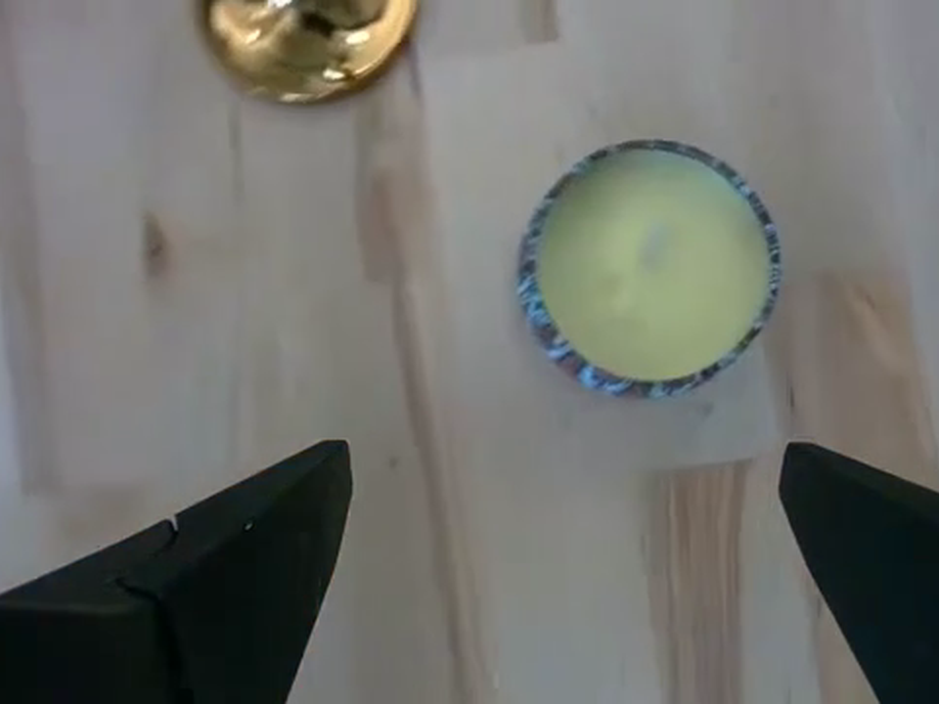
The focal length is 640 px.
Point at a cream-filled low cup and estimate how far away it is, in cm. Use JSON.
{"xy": [648, 268], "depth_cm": 15.5}
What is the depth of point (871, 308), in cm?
18.3
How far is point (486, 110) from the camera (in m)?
0.188
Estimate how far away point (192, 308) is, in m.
0.187
